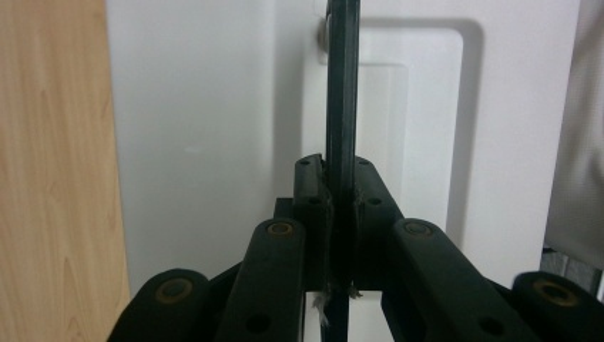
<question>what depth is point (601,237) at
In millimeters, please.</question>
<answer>The depth is 308 mm.</answer>
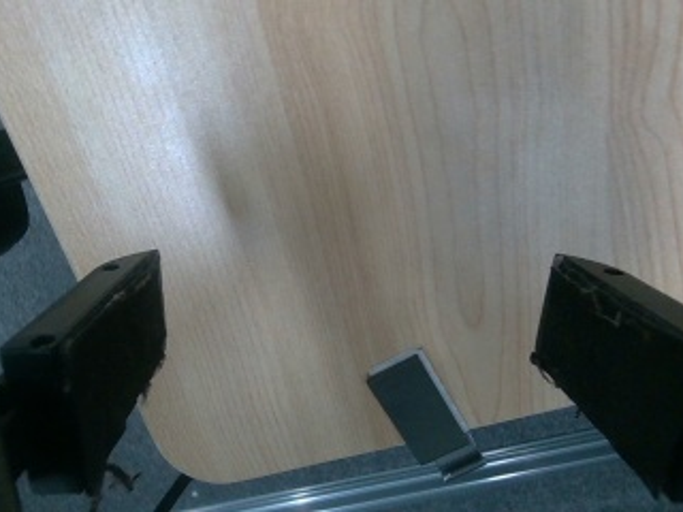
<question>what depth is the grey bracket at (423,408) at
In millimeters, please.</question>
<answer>The depth is 165 mm.</answer>
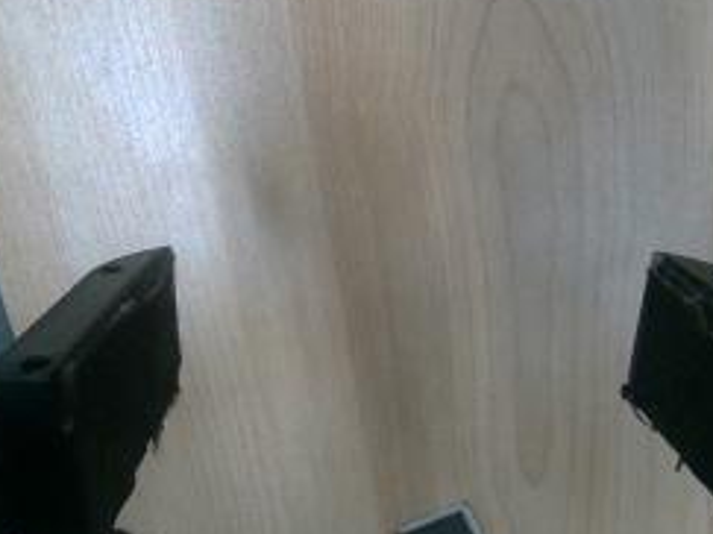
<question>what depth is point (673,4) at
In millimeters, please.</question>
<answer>The depth is 136 mm.</answer>
